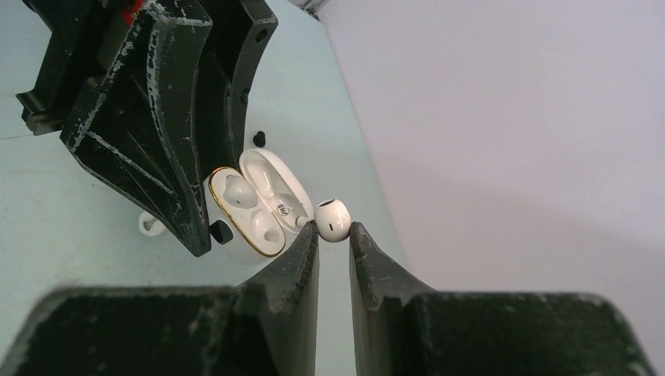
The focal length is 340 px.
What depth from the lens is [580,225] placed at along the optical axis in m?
0.582

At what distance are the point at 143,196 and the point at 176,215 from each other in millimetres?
20

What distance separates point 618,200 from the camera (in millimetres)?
552

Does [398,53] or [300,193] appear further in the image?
[398,53]

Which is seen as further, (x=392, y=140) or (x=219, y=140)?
(x=392, y=140)

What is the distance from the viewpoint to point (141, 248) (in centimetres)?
32.6

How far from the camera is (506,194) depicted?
650mm

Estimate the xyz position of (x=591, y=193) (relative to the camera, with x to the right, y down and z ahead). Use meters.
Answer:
(0.439, 0.009, 0.572)

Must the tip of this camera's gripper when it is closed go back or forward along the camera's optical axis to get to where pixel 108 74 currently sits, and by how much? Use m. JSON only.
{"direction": "back", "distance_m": 0.023}

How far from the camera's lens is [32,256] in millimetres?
260

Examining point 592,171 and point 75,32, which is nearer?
point 75,32

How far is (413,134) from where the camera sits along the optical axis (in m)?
0.759

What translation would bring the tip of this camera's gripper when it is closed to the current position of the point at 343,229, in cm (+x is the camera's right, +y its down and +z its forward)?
(0.4, -0.1, -1.3)

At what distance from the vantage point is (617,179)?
1.810ft

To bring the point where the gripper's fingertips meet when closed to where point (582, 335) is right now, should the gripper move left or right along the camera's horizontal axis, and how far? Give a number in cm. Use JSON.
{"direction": "right", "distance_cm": 2.4}

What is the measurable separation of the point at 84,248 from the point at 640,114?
765mm

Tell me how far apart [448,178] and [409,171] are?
9.0 centimetres

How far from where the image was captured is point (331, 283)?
533 millimetres

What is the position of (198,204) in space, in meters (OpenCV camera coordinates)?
(-0.067, 0.008, 0.163)

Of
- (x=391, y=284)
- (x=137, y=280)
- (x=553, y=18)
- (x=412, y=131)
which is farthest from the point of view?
(x=412, y=131)

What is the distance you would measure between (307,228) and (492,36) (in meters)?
0.692

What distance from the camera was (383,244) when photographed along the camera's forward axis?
0.714m

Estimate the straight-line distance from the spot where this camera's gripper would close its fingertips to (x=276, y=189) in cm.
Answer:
4.4

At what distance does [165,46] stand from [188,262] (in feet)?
0.962

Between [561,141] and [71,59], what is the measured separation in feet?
2.260

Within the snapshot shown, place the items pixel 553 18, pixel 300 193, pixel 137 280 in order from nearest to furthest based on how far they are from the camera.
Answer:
pixel 300 193 → pixel 137 280 → pixel 553 18

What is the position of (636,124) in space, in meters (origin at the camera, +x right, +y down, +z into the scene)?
(0.485, -0.104, 0.537)
